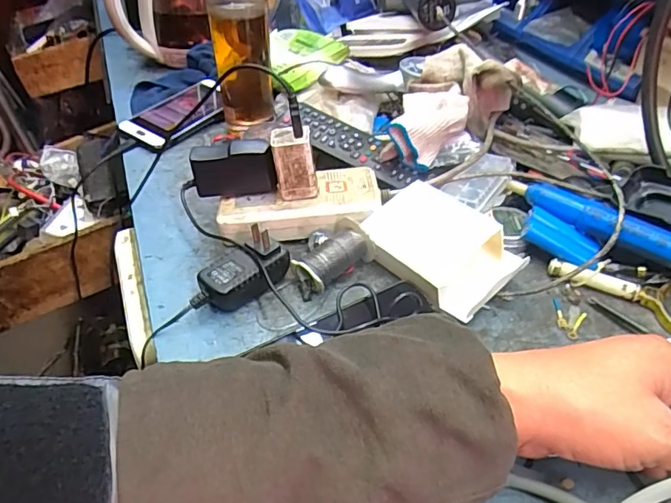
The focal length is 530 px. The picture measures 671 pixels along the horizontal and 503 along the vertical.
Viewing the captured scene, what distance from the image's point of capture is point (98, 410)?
26.9 cm

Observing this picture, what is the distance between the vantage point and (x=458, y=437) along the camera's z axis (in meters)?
0.255

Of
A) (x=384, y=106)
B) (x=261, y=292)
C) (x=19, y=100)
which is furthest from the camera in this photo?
(x=19, y=100)

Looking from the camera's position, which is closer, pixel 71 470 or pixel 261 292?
pixel 71 470

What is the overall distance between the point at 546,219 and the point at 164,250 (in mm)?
345

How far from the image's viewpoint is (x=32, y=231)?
74.7 centimetres

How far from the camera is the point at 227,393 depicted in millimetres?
272

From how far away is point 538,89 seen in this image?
616 millimetres

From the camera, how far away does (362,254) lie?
1.529 ft

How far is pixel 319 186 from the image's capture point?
0.497 metres

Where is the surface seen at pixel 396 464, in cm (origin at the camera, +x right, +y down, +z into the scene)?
(2.9, 10.1, 25.1)

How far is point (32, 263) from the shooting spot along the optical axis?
668 millimetres

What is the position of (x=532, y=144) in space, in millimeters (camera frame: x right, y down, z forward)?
(216, -117, 583)

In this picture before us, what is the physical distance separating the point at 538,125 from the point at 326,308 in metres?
0.365

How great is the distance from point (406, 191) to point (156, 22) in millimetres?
530

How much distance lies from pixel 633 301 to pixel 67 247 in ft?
2.068

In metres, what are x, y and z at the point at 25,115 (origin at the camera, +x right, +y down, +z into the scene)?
(-1.005, -0.443, 1.725)

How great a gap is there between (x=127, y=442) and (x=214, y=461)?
0.144 feet

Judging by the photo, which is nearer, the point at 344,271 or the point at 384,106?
the point at 344,271

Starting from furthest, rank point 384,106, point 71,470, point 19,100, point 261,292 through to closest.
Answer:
point 19,100 → point 384,106 → point 261,292 → point 71,470

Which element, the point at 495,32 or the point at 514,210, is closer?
the point at 514,210

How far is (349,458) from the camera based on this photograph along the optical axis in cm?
25.7

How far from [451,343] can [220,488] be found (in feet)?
0.436
